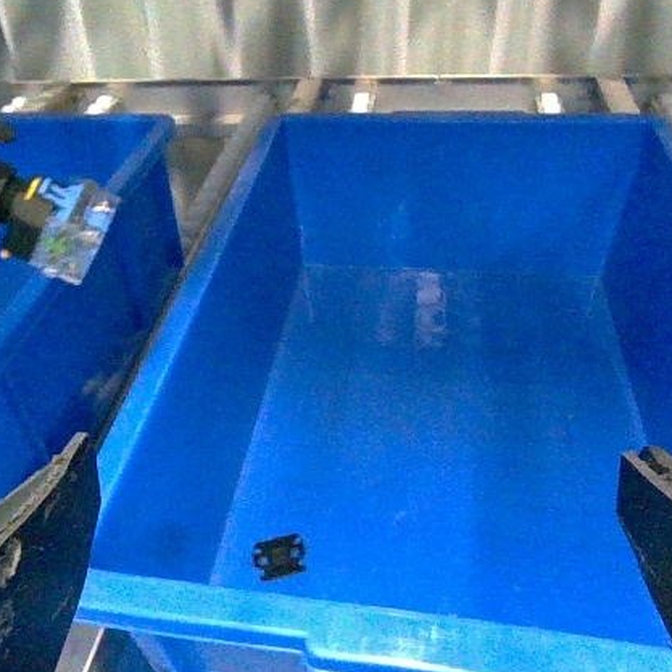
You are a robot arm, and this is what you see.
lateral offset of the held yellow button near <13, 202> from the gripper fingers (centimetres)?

12 centimetres to the left

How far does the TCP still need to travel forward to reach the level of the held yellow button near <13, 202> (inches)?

6 inches

